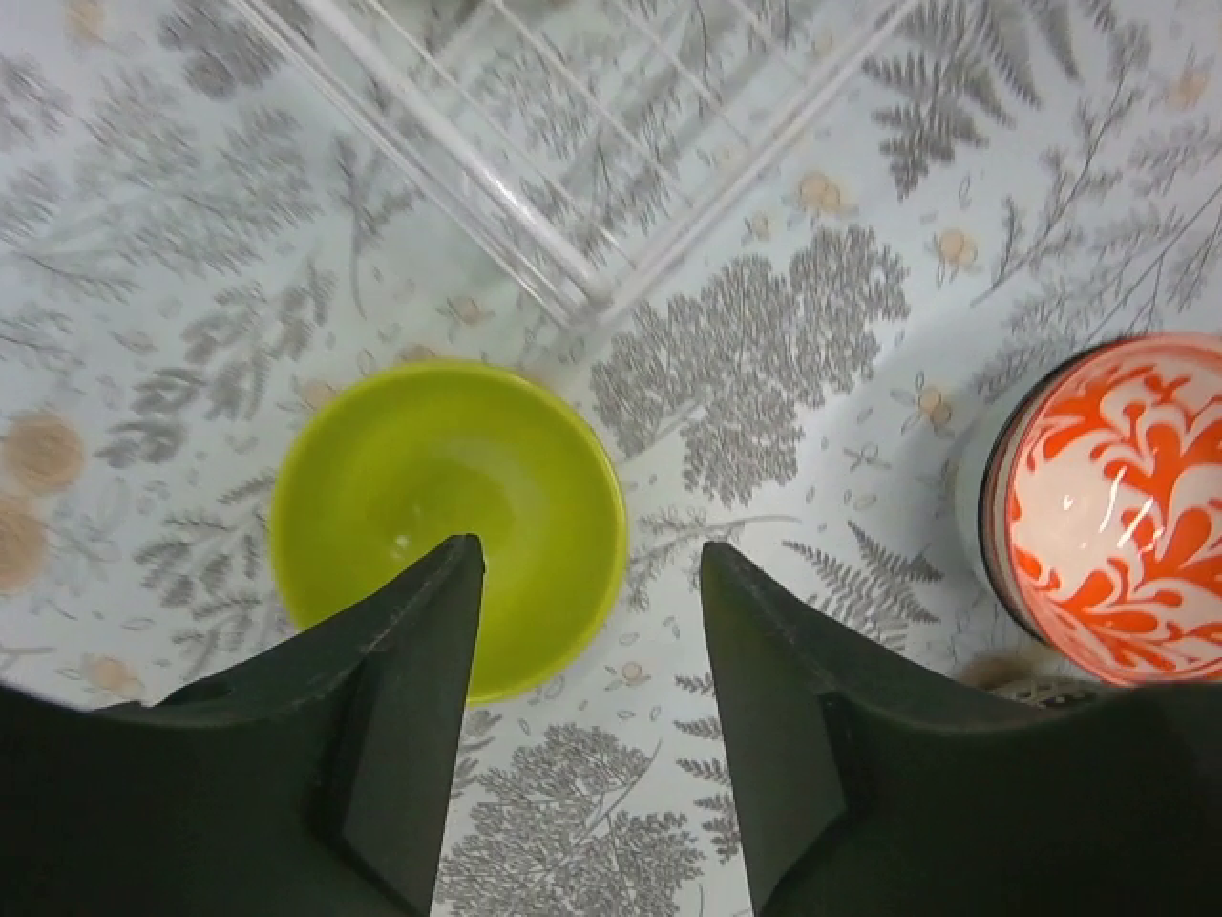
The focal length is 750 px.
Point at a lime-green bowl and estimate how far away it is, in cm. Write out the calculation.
Pixel: (434, 449)
Opposite edges: (292, 449), (615, 592)
Size in pixels = sqrt((615 - 292)**2 + (592 - 449)**2) = 353 px
Physical size ~ 10.8 cm
Depth = focal length * physical size / size in pixels = 750 * 10.8 / 353 = 22.9 cm
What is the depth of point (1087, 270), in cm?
29.8
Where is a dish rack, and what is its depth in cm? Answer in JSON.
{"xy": [583, 132], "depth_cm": 27.4}
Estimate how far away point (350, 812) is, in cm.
7.3
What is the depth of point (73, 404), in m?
0.273
